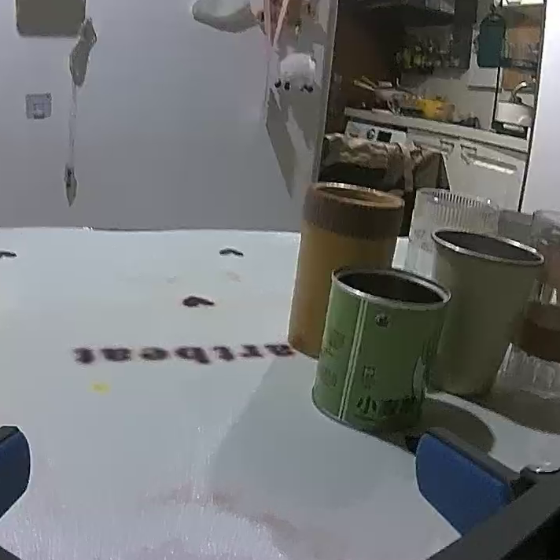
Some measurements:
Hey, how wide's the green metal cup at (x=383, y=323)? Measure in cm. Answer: About 6.6 centimeters across.
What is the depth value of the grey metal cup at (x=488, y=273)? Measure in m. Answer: It's about 0.340 meters away.
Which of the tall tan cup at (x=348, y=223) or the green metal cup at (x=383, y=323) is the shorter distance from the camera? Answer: The green metal cup.
